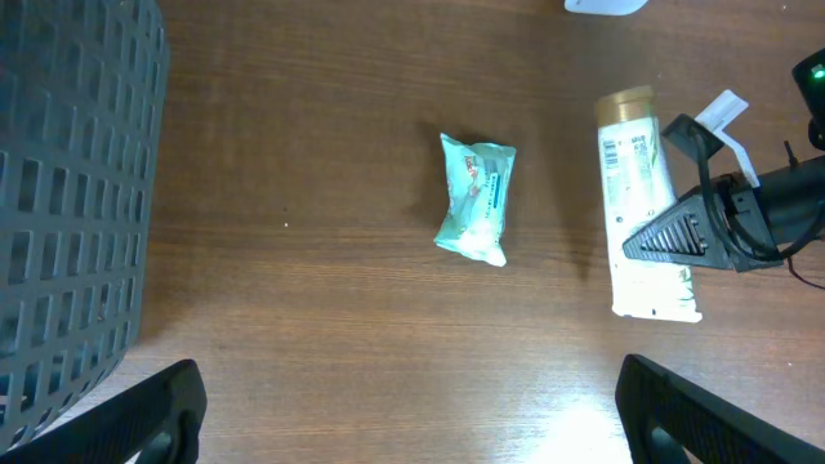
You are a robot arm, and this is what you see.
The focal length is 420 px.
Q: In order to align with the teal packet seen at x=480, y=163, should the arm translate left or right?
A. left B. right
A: B.
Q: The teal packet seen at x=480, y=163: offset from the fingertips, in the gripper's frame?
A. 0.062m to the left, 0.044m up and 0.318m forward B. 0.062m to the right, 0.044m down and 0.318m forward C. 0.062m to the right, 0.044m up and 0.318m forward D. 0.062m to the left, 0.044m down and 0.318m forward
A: B.
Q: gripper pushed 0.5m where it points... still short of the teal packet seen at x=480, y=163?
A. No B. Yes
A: A.
